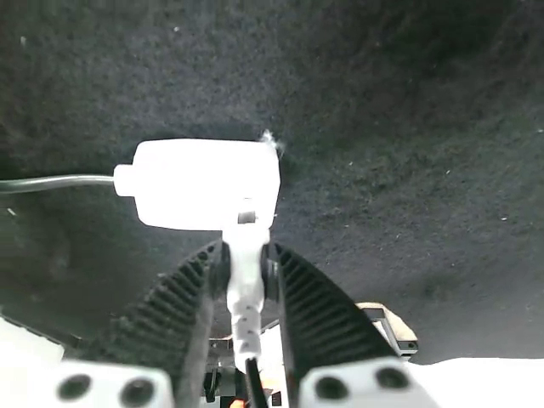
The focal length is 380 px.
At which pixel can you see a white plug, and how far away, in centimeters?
(247, 276), 12.5 centimeters

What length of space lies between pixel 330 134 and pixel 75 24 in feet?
0.271

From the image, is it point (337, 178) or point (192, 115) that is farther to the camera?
point (337, 178)

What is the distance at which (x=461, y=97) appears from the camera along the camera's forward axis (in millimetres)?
124

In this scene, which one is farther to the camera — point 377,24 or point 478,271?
point 478,271

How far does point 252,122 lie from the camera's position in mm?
128

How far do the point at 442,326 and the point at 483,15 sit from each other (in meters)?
0.202

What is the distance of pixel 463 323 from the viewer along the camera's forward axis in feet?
0.806

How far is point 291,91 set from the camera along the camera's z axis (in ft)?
0.394

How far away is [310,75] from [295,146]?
2.8 cm

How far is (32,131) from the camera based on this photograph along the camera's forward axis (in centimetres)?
12.9

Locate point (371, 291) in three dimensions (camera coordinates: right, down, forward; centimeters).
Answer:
(5.8, 5.2, 21.4)

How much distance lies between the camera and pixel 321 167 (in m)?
0.145

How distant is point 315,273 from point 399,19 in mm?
74

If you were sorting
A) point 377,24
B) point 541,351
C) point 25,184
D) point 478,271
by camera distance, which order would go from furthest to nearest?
point 541,351, point 478,271, point 25,184, point 377,24

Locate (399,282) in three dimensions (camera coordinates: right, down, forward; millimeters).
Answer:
(71, 45, 208)

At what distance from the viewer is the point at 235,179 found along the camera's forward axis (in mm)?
130

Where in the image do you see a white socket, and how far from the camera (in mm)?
[209,184], 130 mm

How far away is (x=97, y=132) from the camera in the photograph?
13.0 centimetres
